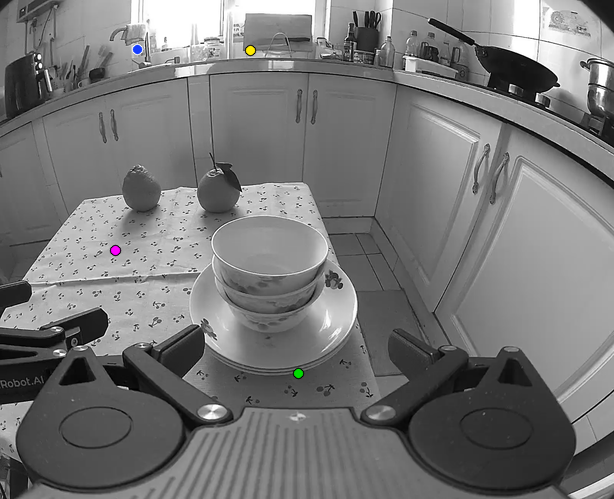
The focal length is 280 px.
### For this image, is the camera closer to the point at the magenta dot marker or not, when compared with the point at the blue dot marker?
Yes

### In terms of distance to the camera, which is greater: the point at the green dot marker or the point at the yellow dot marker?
point at the yellow dot marker

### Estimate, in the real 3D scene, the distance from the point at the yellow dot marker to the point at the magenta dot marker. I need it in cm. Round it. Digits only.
127

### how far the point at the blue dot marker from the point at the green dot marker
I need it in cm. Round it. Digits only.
171

